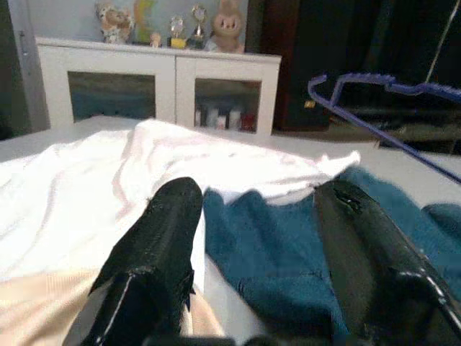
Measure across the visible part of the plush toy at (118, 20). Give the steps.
Physical size ~ 11.3 cm
Endpoints: (101, 26), (131, 17)
Size in pixels = sqrt((131 - 101)**2 + (26 - 17)**2) = 31 px
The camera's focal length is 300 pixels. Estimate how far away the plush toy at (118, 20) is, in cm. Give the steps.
Depth = focal length * physical size / size in pixels = 300 * 11.3 / 31 = 109.4 cm
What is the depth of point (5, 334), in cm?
12.4
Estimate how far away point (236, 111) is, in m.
1.097
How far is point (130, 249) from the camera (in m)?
0.066
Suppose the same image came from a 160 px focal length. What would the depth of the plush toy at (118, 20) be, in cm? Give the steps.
Depth = focal length * physical size / size in pixels = 160 * 11.3 / 31 = 58.3 cm
